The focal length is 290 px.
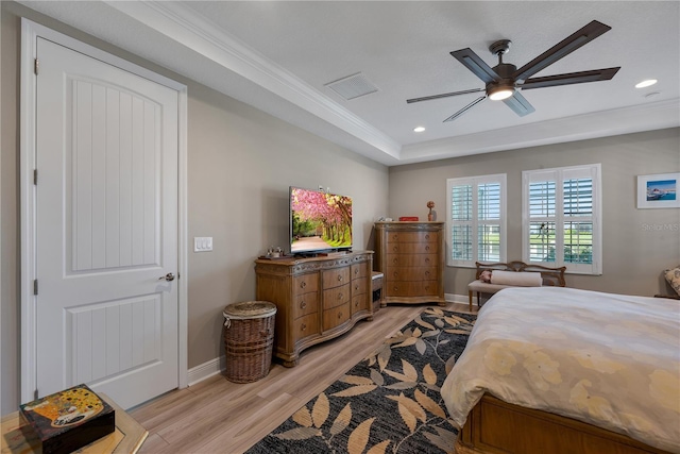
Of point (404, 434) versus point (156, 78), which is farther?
point (156, 78)

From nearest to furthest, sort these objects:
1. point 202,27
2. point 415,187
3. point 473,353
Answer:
point 473,353 < point 202,27 < point 415,187

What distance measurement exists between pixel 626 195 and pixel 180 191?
5372mm

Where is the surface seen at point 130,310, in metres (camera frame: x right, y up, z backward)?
(-1.51, -0.60, -2.06)

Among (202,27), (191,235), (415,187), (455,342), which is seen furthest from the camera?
(415,187)

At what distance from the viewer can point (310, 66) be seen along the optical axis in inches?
102

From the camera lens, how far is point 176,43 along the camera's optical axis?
1978 mm

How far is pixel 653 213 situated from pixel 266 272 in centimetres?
491

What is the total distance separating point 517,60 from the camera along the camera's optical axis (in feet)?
8.20

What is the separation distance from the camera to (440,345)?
3.14 metres

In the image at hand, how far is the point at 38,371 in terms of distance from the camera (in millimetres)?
1669

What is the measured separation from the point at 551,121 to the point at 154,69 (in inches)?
188

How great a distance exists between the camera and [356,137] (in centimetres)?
395

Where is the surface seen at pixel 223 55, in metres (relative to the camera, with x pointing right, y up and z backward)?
(-0.91, 1.34, -2.24)

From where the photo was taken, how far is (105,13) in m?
1.70

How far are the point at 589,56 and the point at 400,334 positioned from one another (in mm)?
3271

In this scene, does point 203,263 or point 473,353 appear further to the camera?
point 203,263

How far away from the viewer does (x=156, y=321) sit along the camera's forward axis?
220cm

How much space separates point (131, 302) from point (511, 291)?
3214 mm

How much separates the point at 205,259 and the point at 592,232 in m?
4.98

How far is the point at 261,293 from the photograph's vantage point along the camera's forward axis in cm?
293

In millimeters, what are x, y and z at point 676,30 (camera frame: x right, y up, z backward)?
(2512, 1469, -2135)

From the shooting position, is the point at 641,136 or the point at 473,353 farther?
the point at 641,136
